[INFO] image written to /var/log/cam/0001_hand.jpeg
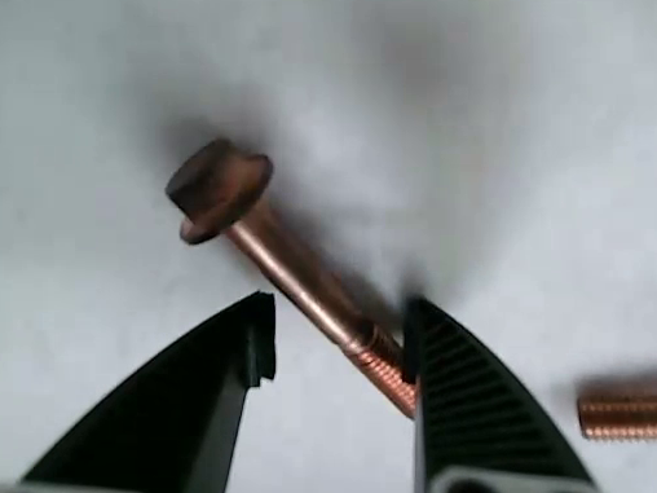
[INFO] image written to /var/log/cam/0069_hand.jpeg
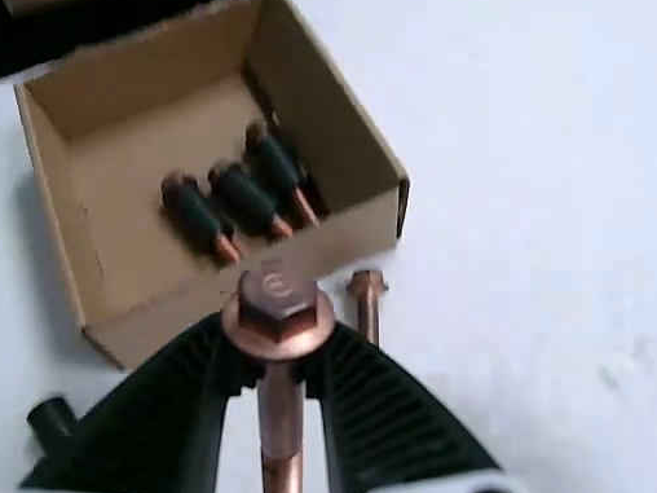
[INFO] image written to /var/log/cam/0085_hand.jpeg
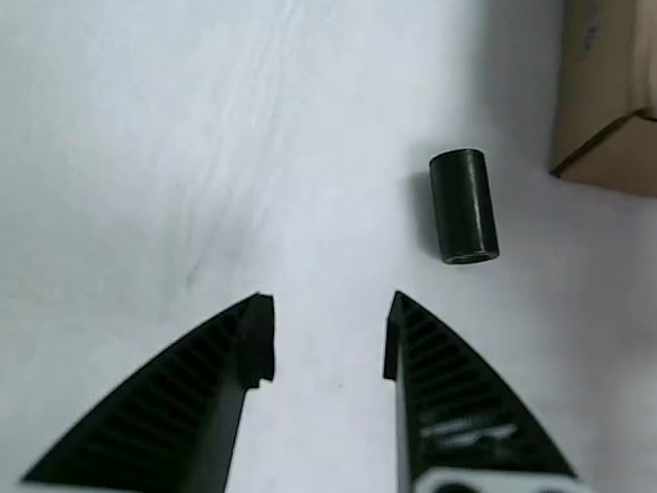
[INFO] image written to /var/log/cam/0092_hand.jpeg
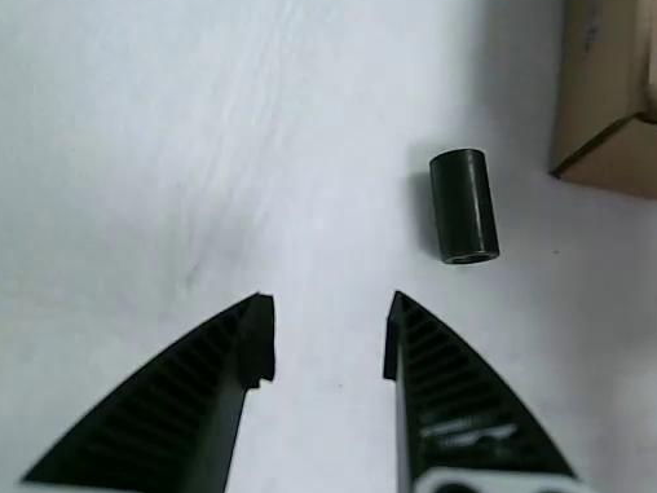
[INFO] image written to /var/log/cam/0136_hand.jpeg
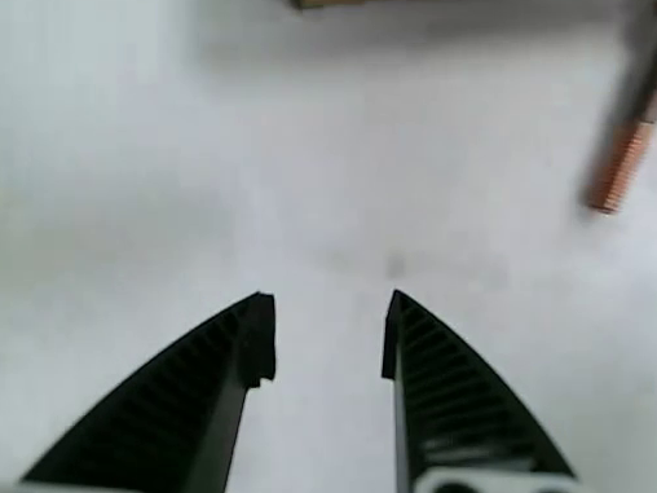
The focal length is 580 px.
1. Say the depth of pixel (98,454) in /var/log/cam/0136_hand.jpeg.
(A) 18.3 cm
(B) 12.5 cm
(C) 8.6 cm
C
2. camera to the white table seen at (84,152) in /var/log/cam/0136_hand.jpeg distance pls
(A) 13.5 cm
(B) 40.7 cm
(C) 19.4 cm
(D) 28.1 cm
C
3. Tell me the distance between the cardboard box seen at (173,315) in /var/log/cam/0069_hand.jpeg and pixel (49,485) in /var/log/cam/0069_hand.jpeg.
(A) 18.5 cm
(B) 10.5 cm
A
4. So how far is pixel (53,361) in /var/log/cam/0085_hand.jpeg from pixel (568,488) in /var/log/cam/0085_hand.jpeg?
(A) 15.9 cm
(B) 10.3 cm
A
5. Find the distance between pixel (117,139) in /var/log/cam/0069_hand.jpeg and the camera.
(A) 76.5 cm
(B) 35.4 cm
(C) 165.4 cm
B
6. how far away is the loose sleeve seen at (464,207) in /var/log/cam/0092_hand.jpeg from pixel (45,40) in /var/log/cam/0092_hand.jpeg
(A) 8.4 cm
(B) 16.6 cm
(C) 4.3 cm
B
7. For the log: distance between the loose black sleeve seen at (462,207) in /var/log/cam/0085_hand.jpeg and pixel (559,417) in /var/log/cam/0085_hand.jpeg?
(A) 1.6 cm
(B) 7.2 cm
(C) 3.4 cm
B
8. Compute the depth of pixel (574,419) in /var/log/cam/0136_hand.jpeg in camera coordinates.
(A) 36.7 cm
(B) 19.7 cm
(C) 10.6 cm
B
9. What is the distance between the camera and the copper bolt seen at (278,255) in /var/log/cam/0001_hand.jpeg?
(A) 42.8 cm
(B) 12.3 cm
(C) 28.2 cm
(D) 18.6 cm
B
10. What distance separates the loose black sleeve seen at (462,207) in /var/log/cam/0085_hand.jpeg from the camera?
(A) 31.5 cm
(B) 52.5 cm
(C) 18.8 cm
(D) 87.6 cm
C
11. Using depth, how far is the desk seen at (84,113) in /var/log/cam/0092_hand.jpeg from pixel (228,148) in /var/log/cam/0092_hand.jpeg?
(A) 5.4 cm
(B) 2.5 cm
A
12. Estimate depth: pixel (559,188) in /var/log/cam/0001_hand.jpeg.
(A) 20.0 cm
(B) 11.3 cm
B
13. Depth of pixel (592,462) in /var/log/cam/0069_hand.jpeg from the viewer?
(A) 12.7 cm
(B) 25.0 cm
B
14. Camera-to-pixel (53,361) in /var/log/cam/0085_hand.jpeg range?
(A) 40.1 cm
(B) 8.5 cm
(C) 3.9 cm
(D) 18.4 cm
D
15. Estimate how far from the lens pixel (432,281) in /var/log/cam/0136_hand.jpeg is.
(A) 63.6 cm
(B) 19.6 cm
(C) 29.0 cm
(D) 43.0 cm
B
